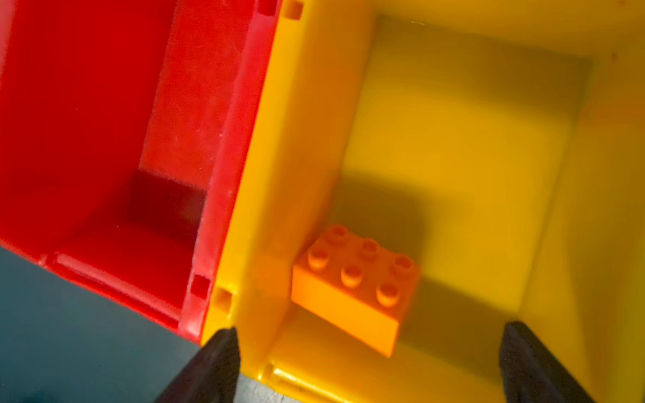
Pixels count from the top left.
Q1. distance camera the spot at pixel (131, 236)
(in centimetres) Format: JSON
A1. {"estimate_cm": 21.8}

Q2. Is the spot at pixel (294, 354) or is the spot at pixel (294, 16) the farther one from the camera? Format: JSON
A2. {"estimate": "spot at pixel (294, 354)"}

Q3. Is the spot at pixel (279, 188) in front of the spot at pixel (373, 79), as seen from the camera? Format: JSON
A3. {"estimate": true}

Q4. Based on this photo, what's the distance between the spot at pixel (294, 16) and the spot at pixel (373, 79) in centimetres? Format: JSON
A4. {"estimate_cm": 7.1}

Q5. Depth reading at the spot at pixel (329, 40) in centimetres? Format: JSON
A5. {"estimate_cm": 12.2}

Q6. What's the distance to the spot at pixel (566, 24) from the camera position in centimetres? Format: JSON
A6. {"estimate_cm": 11.4}

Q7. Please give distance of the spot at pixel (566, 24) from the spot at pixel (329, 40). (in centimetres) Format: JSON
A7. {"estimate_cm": 8.5}

